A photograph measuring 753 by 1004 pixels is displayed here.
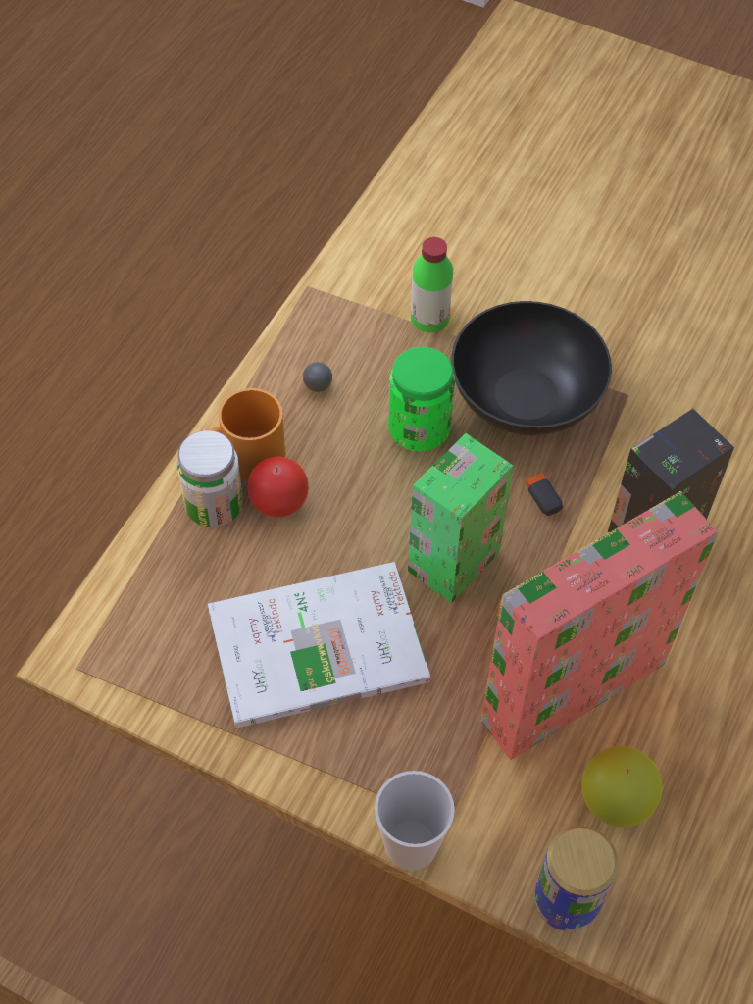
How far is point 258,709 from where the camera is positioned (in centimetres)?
151.7

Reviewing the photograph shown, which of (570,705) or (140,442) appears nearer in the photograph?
(570,705)

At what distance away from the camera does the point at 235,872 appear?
7.365ft

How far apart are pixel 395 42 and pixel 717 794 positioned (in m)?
2.28

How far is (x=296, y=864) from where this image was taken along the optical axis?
225.3 centimetres

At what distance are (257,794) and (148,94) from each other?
2.13 m

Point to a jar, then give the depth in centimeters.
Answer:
[210,478], 157.0 centimeters

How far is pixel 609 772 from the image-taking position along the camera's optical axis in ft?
4.68

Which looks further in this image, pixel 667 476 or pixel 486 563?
pixel 486 563

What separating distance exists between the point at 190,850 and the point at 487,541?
3.105ft

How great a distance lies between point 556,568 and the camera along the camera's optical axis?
51.66 inches

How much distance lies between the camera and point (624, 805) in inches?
55.75

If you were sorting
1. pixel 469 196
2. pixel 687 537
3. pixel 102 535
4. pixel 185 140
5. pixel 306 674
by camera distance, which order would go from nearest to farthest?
pixel 687 537 < pixel 306 674 < pixel 469 196 < pixel 102 535 < pixel 185 140

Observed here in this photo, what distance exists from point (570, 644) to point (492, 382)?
0.52 metres

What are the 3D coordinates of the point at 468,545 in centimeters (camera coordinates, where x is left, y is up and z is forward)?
(-9.7, -4.6, 152.7)

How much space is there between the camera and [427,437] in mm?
1687

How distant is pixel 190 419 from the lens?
8.905 ft

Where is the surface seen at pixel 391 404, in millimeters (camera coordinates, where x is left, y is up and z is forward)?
(-18, 113, 1669)
